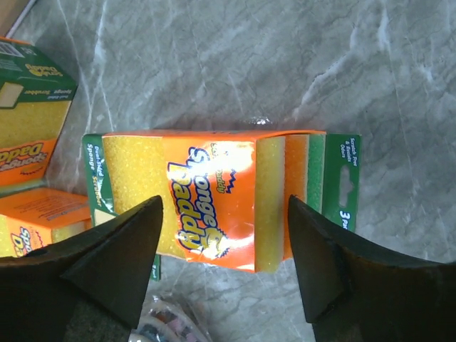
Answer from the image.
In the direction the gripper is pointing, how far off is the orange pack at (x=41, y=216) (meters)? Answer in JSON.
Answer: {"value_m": 0.03}
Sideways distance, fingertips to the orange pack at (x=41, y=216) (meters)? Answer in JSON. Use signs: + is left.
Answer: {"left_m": 0.15}
